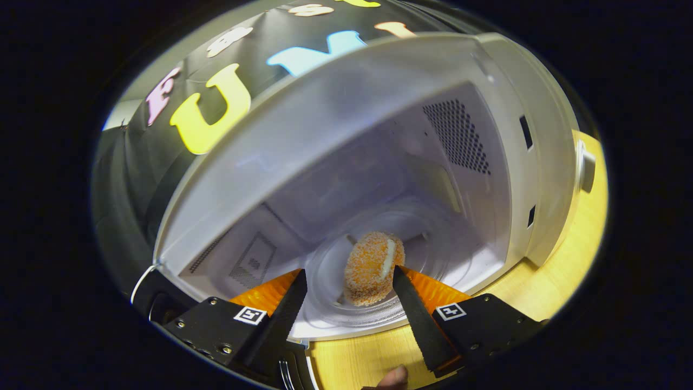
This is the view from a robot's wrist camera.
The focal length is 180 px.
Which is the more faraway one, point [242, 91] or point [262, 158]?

point [242, 91]

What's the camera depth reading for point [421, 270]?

17.9 centimeters

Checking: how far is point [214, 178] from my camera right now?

5.4 centimeters

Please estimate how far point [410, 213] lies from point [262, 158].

24.8 centimeters

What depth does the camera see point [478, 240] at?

15.4 centimeters

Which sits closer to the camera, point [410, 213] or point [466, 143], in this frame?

point [466, 143]

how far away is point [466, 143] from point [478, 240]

13.7 centimeters

